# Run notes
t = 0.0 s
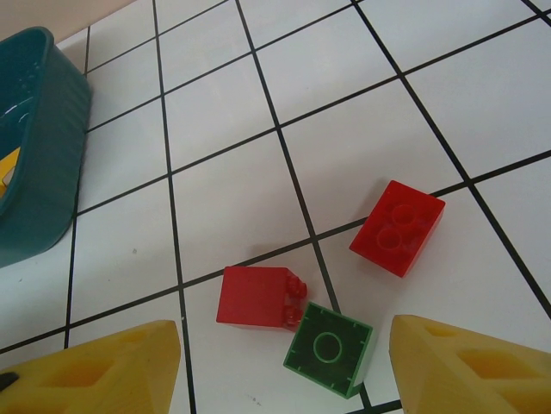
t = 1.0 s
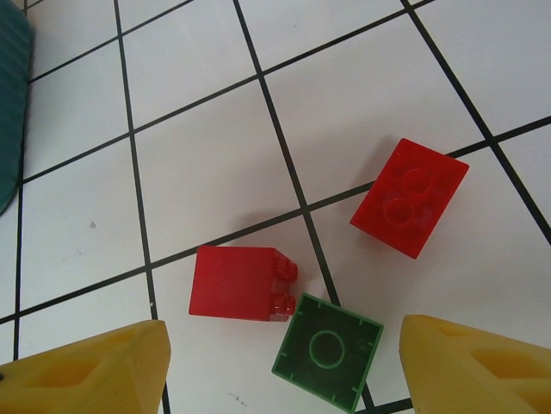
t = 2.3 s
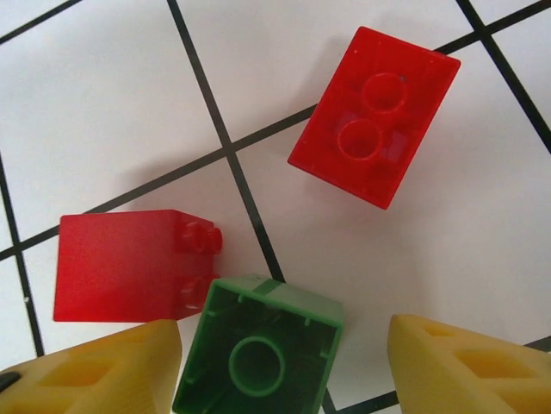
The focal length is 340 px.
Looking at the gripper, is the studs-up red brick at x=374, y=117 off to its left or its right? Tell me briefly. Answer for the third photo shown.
Right.

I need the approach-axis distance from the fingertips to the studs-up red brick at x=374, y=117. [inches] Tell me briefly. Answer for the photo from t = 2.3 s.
Roughly 1.3 in ahead of the tips.

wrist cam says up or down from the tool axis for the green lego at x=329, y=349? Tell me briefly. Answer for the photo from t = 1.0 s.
Down, in the camera frame.

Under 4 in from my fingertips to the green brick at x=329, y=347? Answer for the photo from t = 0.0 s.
Yep.

